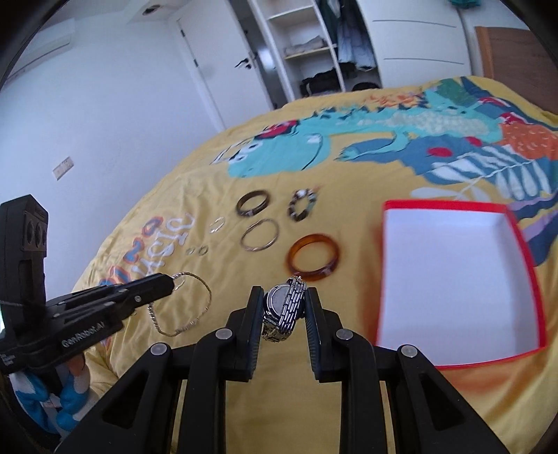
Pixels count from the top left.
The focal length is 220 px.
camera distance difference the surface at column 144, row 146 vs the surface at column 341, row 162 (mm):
1009
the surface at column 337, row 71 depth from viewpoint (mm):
1143
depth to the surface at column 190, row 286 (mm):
325
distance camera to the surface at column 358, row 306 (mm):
218
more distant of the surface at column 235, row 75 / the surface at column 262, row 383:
surface at column 235, row 75
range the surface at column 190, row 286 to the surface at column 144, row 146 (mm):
1761
